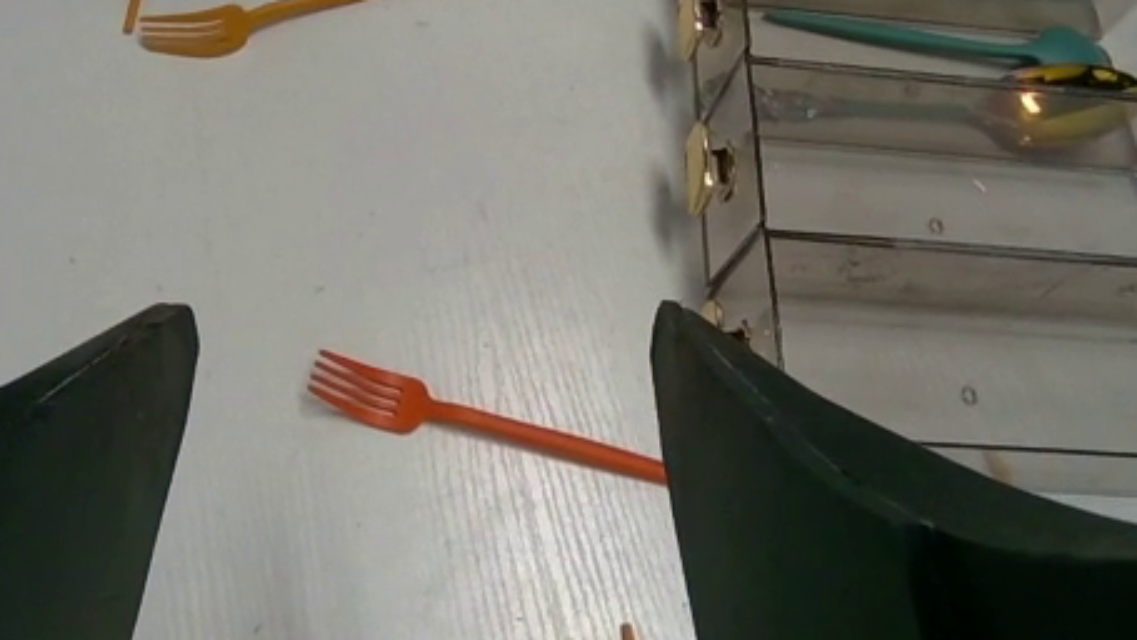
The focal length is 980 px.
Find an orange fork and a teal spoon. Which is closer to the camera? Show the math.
Orange fork: at (388, 401), depth ≈ 38.4 cm
Teal spoon: at (1053, 46), depth ≈ 48.6 cm
Depths: 38.4 < 48.6
Closer: orange fork
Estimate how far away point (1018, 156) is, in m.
0.463
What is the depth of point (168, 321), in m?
0.139
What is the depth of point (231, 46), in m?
0.452
